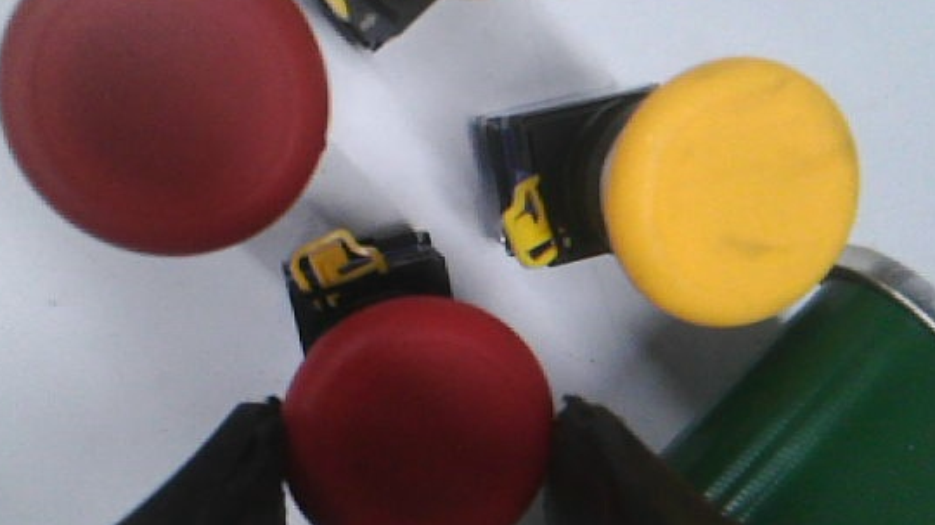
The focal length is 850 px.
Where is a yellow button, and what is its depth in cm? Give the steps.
Position in the image: (731, 186)
Endpoints: (622, 264), (842, 117)
Span in the image = √((842 − 622)² + (264 − 117)²) = 265 px
Actual span ≈ 3.7 cm
Distance from the camera = focal length × actual span / span in the image = 850 × 3.7 / 265 = 11.9 cm
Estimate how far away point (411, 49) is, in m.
0.181
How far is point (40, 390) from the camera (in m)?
0.177
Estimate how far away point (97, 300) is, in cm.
17.6
